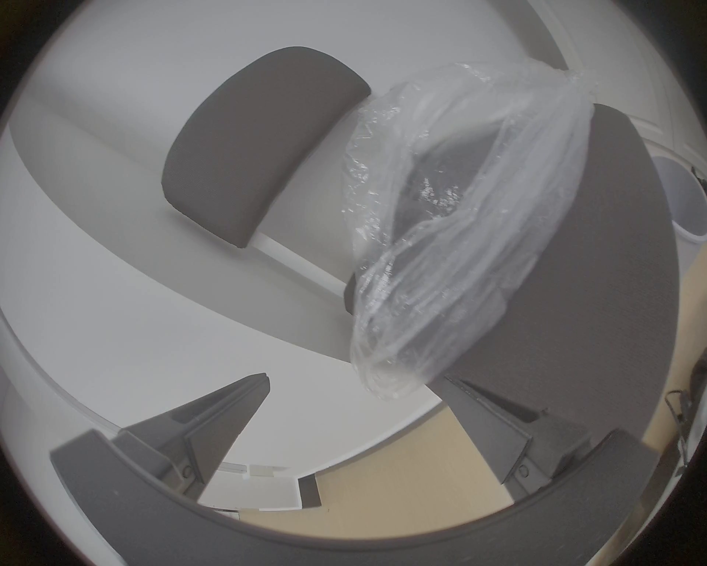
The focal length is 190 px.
Which would the camera see as farther away: point (309,136) or point (199,292)? Tell me briefly.

That's point (309,136).

Say the depth of point (305,405). Report lengths in centimetres. Tell me briefly.

Somewhere near 27.4 cm.

Which lies at the greater depth: point (215,182) or point (259,236)? Tell me briefly.

It's point (259,236).

